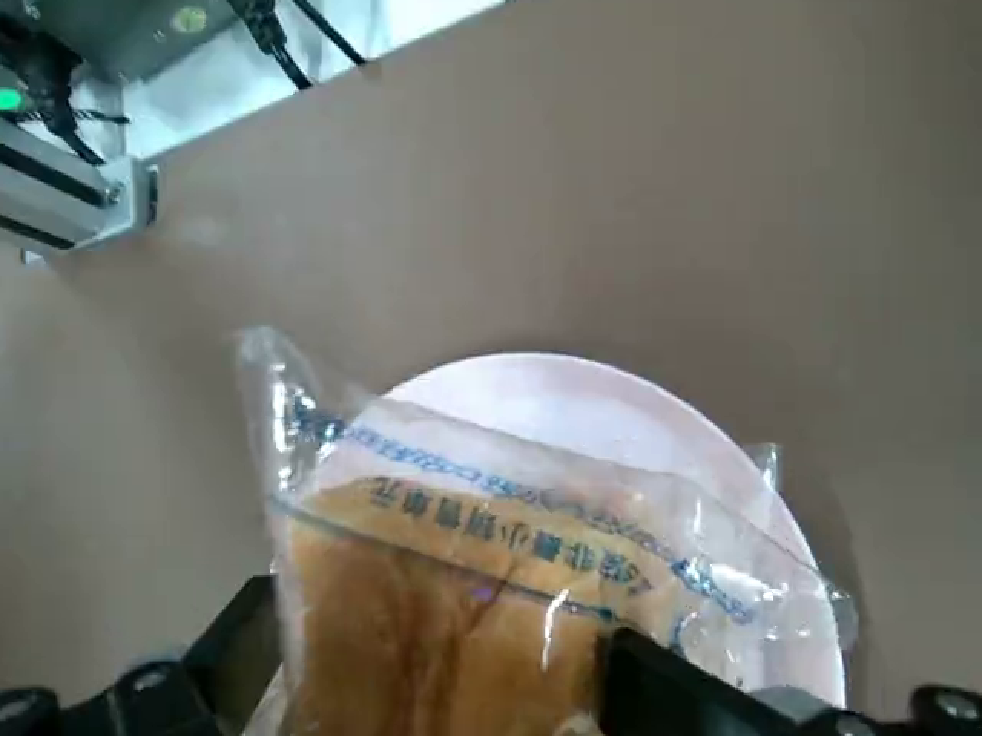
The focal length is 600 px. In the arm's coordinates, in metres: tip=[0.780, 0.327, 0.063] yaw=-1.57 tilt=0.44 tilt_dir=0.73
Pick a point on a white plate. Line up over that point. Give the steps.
White plate: at (616, 402)
Spot straight below the gripper: (460, 578)
Error right in the image ≈ 0.039 m
Error up in the image ≈ 0.051 m
Image right, in the arm's axes = (cos(yaw), sin(yaw)) = (cos(-1.57), sin(-1.57)) = (0.001, -1.000)
Image up, in the arm's axes = (-sin(yaw), cos(yaw)) = (1.000, 0.001)
Move = error right * image right + error up * image up = 0.039 * (0.001, -1.000) + 0.051 * (1.000, 0.001) = (0.051, -0.039) m
New position = tip + move = (0.780, 0.327) + (0.051, -0.039) = (0.831, 0.288) m
Length of the move = sqrt(0.051^2 + (-0.039)^2) = 0.064 m
Lined up before moving (within 0.02 m)? 0.064 >= 0.02, so no
